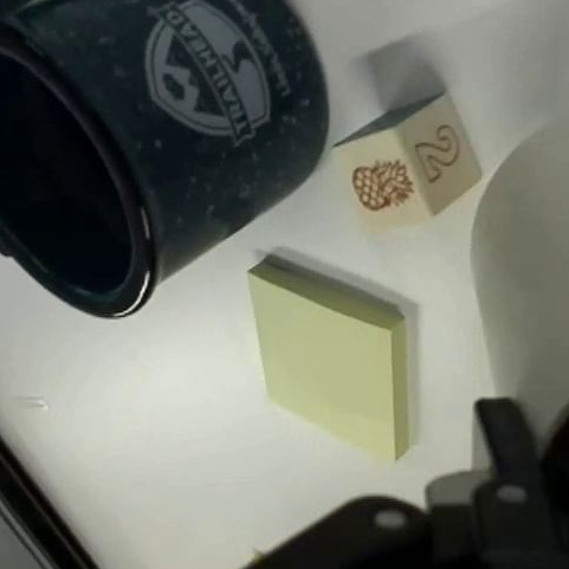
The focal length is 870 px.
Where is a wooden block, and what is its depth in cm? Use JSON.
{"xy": [409, 167], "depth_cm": 25.8}
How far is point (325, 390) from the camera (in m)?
0.399
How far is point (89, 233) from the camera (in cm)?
30.6
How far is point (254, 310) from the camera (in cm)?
39.5
